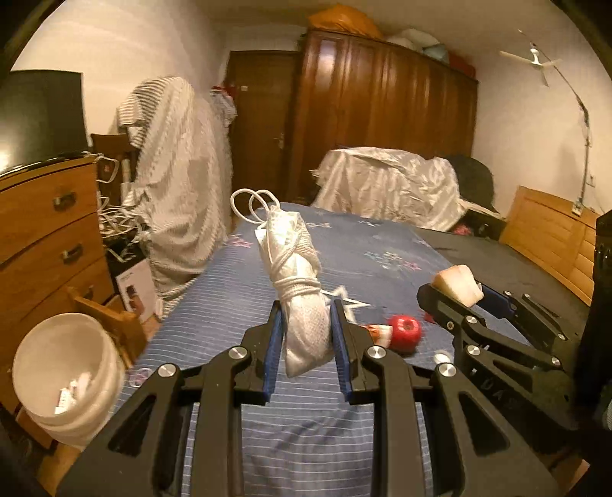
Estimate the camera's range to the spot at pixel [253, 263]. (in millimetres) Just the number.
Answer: 641
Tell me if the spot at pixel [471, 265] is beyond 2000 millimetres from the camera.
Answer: No.
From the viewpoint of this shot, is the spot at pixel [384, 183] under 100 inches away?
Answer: Yes.
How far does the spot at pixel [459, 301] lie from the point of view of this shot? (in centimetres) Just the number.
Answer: 12.0
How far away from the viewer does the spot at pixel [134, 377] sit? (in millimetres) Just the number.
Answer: 244
